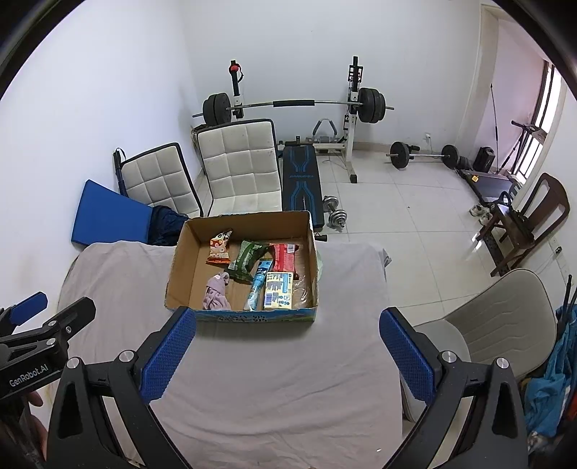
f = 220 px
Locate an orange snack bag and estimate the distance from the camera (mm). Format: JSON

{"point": [219, 248], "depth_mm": 553}

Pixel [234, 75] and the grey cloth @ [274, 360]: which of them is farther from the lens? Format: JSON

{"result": "pixel [234, 75]"}

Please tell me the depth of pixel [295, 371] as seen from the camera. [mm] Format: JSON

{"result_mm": 415}

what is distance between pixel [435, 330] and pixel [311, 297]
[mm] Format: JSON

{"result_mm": 583}

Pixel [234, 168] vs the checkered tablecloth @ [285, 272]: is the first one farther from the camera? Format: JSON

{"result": null}

